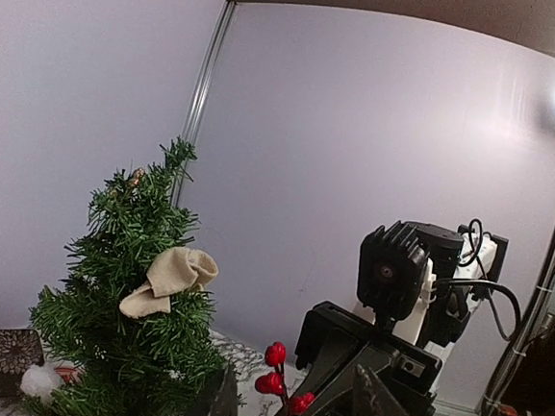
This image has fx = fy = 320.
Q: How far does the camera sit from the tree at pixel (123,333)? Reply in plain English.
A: Roughly 229mm from the viewpoint.
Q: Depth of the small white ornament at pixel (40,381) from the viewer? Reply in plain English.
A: I'd say 228mm.
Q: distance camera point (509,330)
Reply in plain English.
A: Approximately 603mm.
